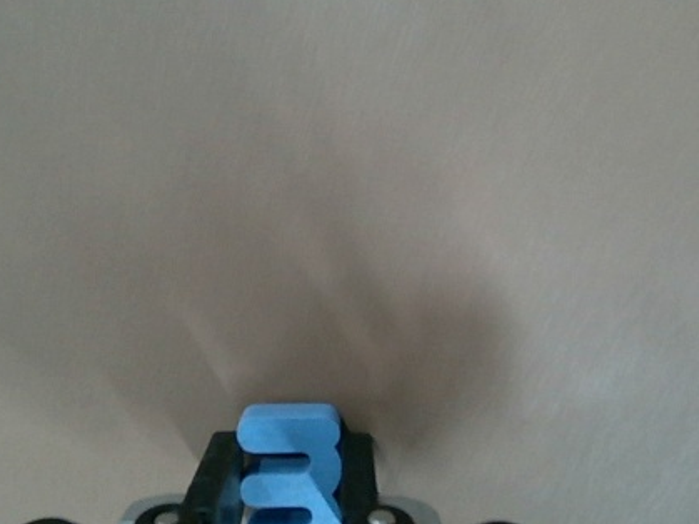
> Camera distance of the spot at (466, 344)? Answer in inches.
5.9 in
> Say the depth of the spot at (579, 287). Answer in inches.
5.8 in
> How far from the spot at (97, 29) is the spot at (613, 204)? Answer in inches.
4.8 in
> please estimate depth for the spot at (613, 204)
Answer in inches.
5.6 in
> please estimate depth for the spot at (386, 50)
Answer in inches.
5.6 in
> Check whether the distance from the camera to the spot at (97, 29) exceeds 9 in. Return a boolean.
False
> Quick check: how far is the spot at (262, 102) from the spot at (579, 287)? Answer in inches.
3.3 in
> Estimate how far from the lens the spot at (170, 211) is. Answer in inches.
6.0 in
